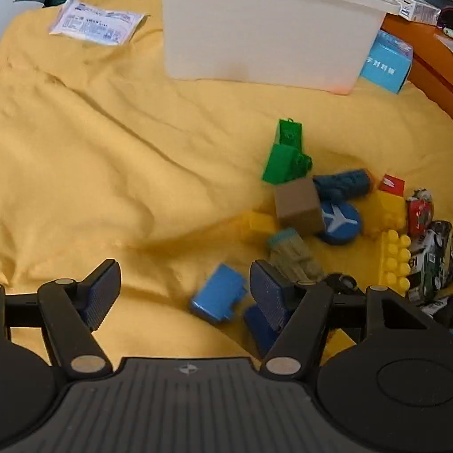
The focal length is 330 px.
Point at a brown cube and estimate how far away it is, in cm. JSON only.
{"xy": [299, 205], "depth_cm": 21.4}
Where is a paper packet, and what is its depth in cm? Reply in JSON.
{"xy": [97, 24], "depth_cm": 41.1}
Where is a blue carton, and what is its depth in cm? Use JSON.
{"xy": [387, 63], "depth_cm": 38.3}
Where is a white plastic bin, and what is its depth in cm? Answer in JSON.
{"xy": [267, 10], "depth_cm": 28.9}
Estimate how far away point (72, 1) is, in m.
0.42
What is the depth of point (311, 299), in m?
0.09
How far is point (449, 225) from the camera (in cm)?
20.7
